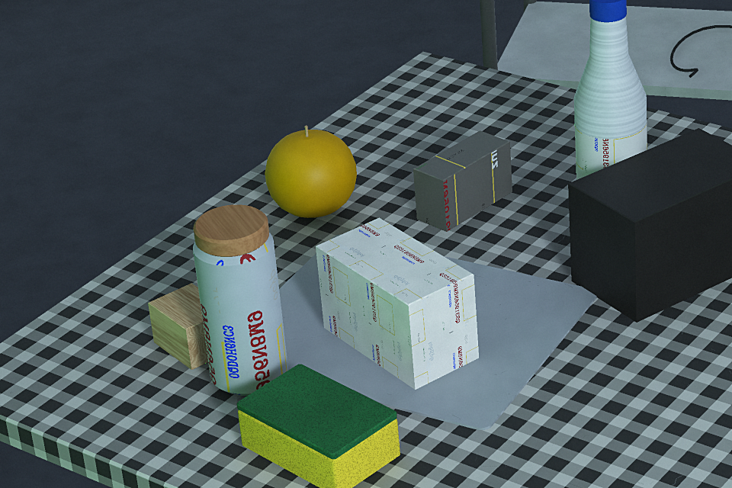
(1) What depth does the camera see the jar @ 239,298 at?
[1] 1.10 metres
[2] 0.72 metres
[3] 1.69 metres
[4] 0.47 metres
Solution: 3
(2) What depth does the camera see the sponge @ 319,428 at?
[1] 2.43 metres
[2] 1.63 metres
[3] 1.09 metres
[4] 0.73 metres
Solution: 2
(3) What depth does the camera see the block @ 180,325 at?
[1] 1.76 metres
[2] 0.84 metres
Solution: 1
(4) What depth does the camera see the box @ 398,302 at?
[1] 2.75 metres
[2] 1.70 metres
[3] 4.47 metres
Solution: 2
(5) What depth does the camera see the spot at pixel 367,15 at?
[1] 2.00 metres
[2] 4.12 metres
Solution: 2
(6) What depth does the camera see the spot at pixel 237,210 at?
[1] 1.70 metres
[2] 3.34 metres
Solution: 1
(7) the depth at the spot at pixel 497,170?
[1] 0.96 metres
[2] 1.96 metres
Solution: 2
